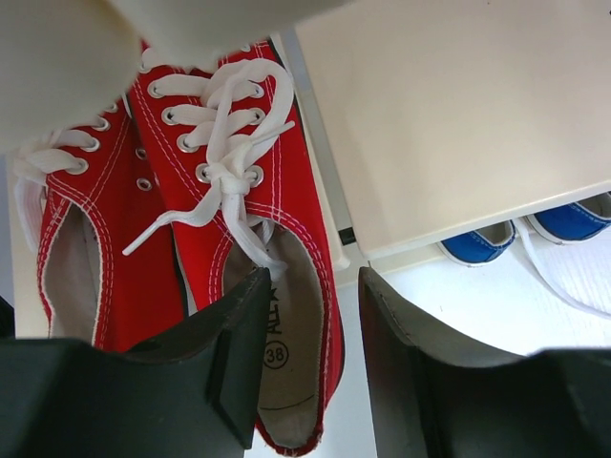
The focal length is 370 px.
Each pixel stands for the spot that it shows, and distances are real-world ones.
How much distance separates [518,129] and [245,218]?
15.4 centimetres

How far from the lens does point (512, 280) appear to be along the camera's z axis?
0.393 m

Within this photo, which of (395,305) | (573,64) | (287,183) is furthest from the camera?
(573,64)

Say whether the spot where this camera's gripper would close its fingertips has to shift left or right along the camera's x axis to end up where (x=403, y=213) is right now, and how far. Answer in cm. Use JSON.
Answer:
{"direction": "right", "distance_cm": 5.0}

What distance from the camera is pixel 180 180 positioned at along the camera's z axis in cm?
15.4

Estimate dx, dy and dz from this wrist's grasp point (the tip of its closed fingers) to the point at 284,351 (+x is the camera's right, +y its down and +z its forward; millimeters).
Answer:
(-12, 33, 11)

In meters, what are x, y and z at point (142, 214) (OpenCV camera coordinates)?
(-0.082, -0.008, 0.182)

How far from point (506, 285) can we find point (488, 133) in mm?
250

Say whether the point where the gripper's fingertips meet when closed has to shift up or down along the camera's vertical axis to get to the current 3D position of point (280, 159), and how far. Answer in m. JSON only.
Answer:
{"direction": "up", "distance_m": 0.048}

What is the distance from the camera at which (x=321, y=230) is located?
0.152 metres

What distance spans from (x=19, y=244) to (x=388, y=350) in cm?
28.2

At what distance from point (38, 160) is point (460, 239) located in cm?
30.8

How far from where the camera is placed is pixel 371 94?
22.0cm

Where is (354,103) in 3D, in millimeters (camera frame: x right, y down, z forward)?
(26, -75, 221)

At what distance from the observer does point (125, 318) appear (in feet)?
0.513

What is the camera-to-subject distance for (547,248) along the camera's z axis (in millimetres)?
390

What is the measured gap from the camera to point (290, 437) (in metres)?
0.122

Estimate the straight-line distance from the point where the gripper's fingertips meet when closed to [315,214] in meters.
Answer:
0.026

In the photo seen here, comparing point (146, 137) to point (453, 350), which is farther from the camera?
point (146, 137)

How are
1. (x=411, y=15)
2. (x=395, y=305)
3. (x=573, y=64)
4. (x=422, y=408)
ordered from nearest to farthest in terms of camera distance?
1. (x=422, y=408)
2. (x=395, y=305)
3. (x=573, y=64)
4. (x=411, y=15)

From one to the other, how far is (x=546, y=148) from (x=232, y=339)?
7.42 inches

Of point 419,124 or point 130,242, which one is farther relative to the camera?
point 419,124

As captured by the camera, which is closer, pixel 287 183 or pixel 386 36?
pixel 287 183

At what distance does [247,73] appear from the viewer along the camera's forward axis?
6.30 inches

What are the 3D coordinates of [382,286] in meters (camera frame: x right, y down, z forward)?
(0.023, 0.018, 0.120)

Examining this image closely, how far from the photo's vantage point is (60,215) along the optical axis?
0.559 ft

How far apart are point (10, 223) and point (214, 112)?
0.209m
